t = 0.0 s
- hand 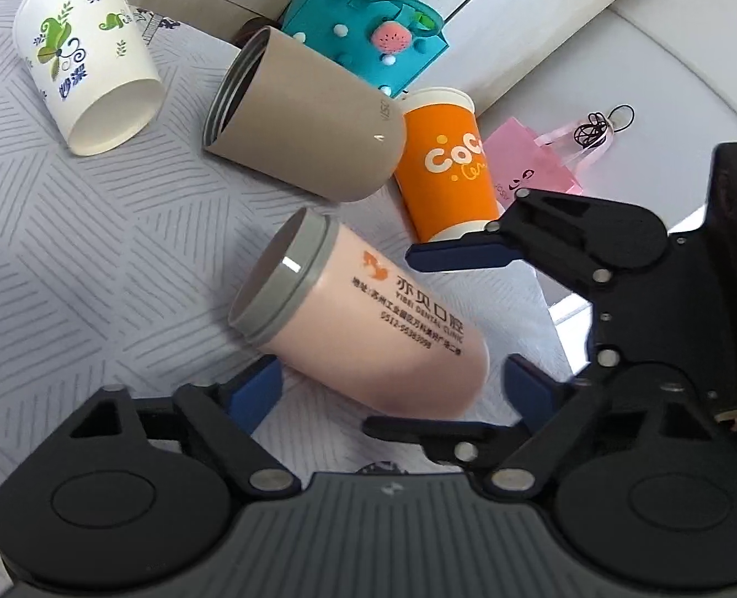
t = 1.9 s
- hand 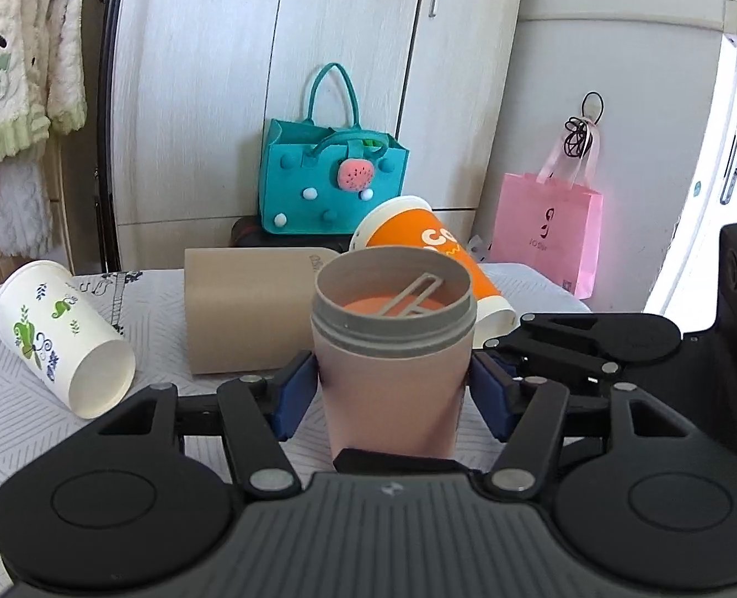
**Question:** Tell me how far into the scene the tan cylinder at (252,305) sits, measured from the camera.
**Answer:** 21.5 centimeters

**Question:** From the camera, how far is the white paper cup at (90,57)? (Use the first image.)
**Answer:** 11.6 centimeters

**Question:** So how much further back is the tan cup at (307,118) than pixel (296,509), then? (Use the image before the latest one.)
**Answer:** 13.4 centimeters

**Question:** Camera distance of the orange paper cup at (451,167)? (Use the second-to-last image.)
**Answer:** 28.2 centimeters

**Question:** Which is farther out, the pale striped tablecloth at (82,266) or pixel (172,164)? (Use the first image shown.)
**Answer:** pixel (172,164)

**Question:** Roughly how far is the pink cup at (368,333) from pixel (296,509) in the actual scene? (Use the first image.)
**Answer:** 9.6 centimeters

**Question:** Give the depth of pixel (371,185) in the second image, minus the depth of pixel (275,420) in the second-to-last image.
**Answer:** 65.6 centimeters

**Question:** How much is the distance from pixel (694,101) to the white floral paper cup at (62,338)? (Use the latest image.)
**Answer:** 99.0 centimeters

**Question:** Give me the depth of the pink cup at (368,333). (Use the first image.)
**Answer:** 14.5 centimeters

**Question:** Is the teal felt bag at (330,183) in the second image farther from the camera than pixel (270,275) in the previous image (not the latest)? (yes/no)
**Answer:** yes

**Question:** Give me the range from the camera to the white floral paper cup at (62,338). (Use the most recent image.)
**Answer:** 16.7 centimeters

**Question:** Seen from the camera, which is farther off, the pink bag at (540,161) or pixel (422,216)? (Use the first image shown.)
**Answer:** the pink bag at (540,161)

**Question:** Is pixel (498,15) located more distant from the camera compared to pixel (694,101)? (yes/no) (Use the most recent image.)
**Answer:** yes

